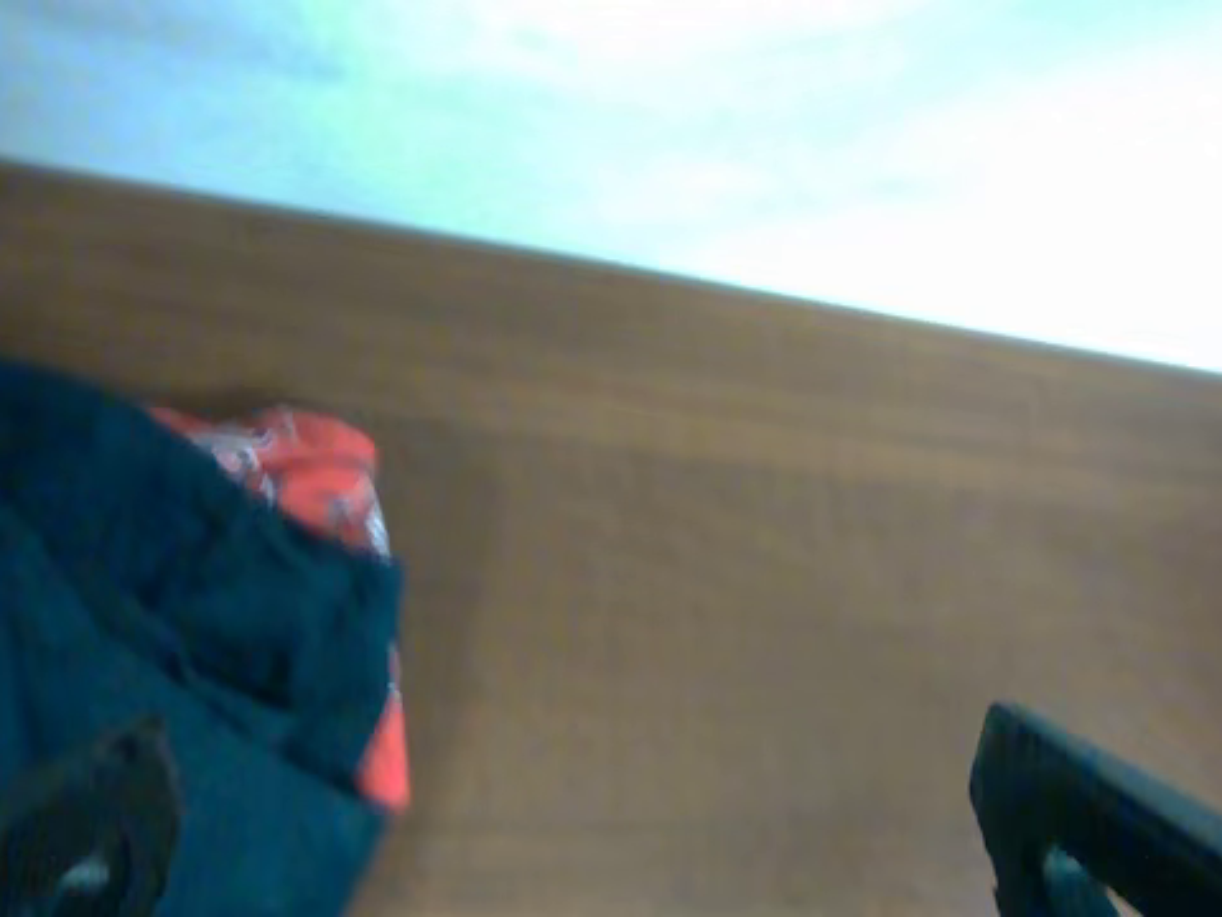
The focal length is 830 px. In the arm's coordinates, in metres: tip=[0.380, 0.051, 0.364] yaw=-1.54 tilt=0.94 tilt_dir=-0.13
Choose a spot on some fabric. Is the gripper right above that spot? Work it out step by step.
Fabric: pixel (36, 587)
Where the gripper would land: (417, 843)
Gap right in the picture ≈ -0.153 m
Gap up in the picture ≈ 0.079 m
Picture right, in the arm's axes = (cos(yaw), sin(yaw)) = (cos(-1.54), sin(-1.54)) = (0.031, -1.000)
Picture up, in the arm's axes = (-sin(yaw), cos(yaw)) = (1.000, 0.031)
Move = gap right · picture right + gap up · picture up = -0.153 · (0.031, -1.000) + 0.079 · (1.000, 0.031) = (0.074, 0.155) m
New position = tip + move = (0.380, 0.051) + (0.074, 0.155) = (0.454, 0.206) m
Length of the move = √(0.074² + 0.155²) = 0.172 m
Lined up (within 0.02 m)? 0.172 ≥ 0.02, so no
